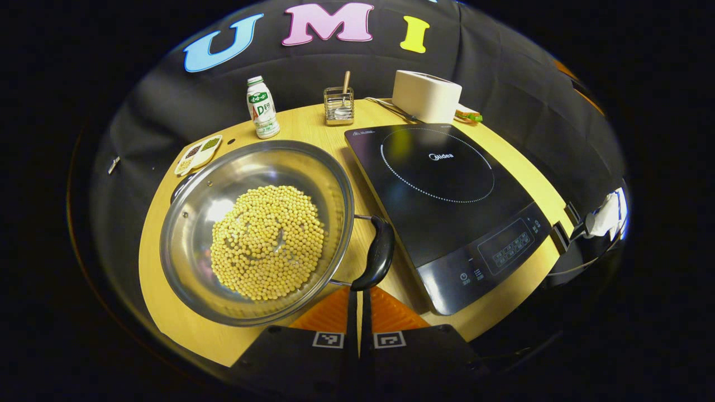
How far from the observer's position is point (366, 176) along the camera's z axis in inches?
9.57

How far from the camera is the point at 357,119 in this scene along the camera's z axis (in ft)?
1.511

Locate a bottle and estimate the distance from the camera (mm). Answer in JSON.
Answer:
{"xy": [262, 106], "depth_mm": 331}

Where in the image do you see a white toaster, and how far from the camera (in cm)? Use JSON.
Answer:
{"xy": [426, 95], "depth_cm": 35.8}

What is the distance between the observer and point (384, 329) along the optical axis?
0.071 m

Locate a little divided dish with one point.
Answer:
(198, 153)

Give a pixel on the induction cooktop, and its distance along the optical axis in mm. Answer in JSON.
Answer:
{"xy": [446, 206], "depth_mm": 199}

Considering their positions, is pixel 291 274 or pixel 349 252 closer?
pixel 291 274

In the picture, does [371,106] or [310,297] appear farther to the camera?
[371,106]

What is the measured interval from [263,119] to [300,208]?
318mm

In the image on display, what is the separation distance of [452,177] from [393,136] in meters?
0.137

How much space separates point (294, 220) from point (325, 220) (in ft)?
0.155

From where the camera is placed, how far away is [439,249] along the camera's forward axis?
166mm

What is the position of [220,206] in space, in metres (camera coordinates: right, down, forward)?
(-0.225, 0.004, 0.232)

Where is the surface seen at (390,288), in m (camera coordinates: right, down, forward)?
(0.039, 0.113, 0.186)

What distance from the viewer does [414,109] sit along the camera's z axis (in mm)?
431

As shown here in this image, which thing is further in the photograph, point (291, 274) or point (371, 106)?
point (371, 106)

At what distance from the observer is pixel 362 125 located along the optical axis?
439 mm

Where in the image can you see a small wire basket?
(338,106)

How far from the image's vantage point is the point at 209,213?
21.8 centimetres

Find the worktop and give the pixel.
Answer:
(167, 313)

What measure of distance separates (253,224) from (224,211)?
7.0cm

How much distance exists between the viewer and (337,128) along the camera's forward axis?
0.428m
